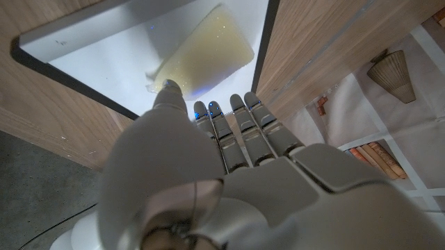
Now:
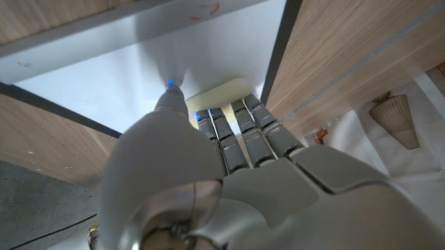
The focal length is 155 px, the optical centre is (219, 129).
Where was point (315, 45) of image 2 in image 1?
[308, 6]
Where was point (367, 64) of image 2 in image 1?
[360, 21]
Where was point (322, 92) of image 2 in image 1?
[318, 55]
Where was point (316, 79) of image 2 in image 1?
[312, 41]
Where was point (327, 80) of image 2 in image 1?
[322, 41]
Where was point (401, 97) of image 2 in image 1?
[398, 53]
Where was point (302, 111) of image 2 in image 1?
[300, 77]
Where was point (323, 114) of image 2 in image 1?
[322, 78]
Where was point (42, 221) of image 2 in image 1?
[69, 211]
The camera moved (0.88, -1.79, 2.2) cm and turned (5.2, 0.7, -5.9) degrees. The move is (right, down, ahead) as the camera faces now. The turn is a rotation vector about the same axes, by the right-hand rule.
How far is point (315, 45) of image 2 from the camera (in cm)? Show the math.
Match in image 1: (308, 6)
Lens distortion: small, but non-square pixels can throw off triangulation
Depth by eye ≈ 14.2 cm
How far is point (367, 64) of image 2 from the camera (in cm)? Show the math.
Match in image 1: (360, 21)
Lens distortion: small, but non-square pixels can throw off triangulation
Depth by eye ≈ 19.6 cm
